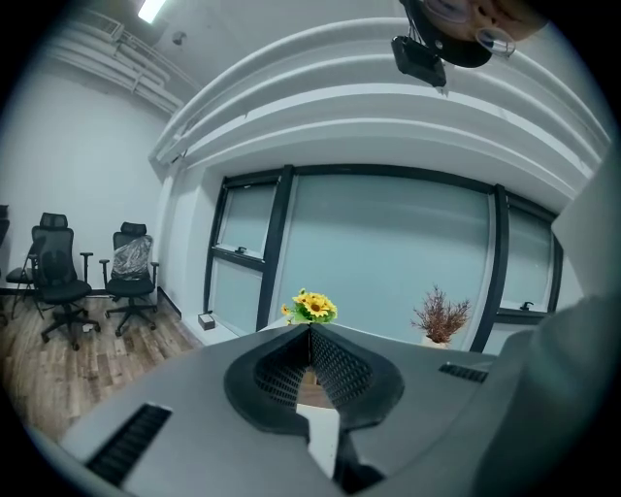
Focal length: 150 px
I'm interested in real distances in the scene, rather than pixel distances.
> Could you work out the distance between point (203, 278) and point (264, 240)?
~0.96m
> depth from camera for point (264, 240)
~1.30m
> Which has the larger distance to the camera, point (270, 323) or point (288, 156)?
point (270, 323)
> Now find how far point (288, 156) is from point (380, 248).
~0.97m
